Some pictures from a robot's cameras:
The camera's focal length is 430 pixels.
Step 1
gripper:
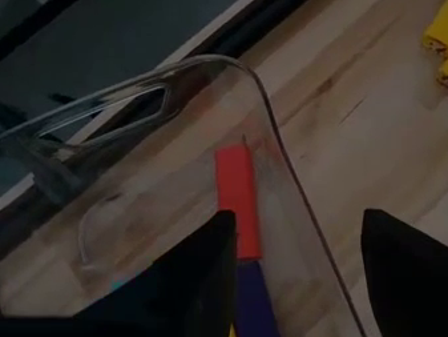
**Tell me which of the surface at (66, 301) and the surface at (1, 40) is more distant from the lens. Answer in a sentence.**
The surface at (1, 40) is further.

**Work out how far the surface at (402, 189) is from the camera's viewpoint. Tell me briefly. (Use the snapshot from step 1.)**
28.4 cm.

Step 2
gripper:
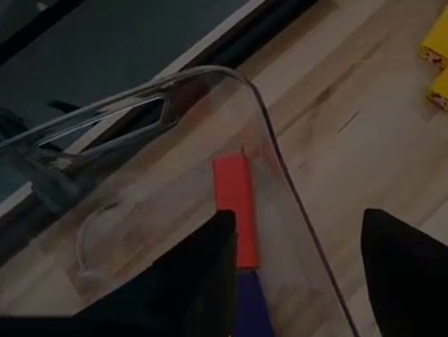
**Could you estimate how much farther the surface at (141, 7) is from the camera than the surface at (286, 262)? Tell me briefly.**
Something like 115.2 cm.

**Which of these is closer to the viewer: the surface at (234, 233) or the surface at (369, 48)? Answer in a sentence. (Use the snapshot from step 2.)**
The nearer one is the surface at (234, 233).

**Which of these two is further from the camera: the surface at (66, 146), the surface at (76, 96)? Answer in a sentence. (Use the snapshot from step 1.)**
It's the surface at (76, 96).

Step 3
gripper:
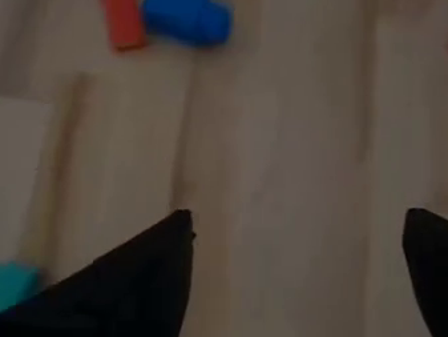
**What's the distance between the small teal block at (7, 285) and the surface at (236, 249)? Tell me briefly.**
Roughly 14.1 cm in a straight line.

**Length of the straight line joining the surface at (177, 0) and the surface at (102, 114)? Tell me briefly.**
Approximately 9.7 cm.

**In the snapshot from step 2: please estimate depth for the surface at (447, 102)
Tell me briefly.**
About 29.0 cm.

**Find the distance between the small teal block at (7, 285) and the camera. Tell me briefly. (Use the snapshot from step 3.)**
Looks like 27.4 cm.

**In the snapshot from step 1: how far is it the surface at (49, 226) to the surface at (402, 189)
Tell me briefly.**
25.3 cm

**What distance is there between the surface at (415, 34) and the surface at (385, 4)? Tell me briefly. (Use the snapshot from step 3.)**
Somewhere around 3.4 cm.

